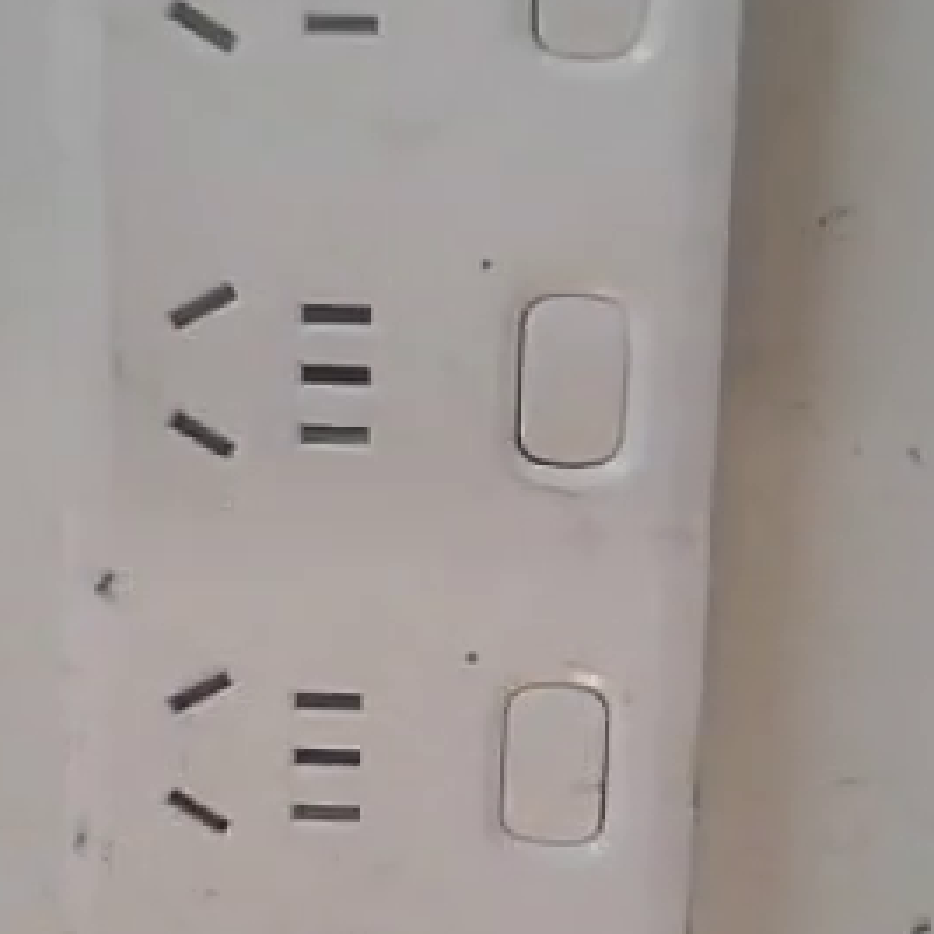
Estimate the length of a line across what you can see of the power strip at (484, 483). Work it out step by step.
Actual span ≈ 6.5 cm
Edge pixels: (101, 465), (713, 494)
Span in the image = √((713 − 101)² + (494 − 465)²) = 613 px
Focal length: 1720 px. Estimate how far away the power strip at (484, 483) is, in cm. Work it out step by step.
Distance from the camera = focal length × actual span ÷ span in the image = 1720 × 6.5 ÷ 613 = 18.2 cm
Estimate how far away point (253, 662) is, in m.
0.185
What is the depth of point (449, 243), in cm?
17.8
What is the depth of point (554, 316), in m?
0.179
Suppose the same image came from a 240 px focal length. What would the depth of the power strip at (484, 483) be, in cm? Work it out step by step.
Distance from the camera = focal length × actual span ÷ span in the image = 240 × 6.5 ÷ 613 = 2.5 cm
